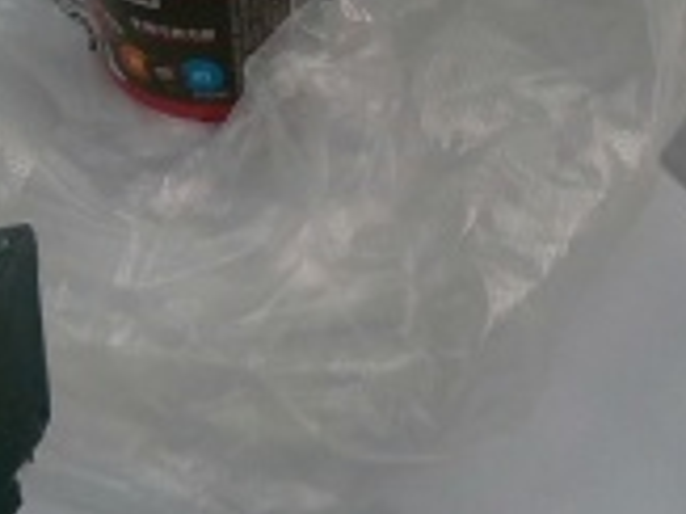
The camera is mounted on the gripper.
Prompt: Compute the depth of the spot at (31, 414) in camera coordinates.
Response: 87 millimeters

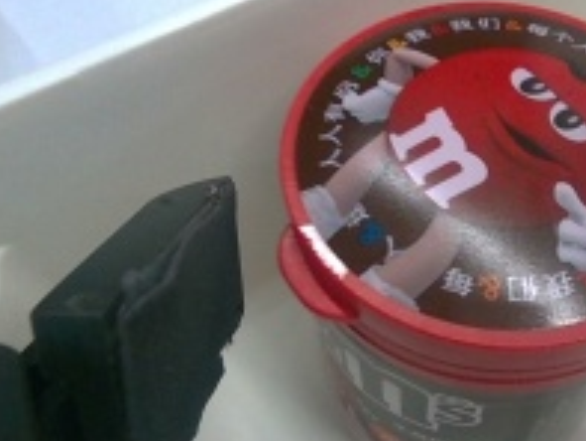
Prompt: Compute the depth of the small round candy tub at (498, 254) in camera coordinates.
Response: 80 millimeters

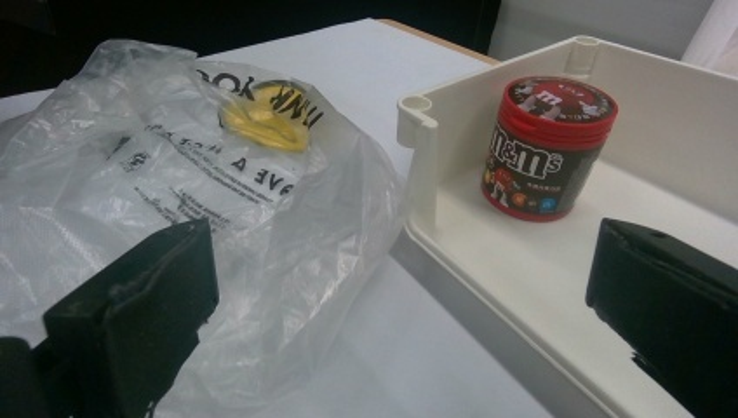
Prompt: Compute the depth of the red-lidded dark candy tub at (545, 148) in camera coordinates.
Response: 214 millimeters

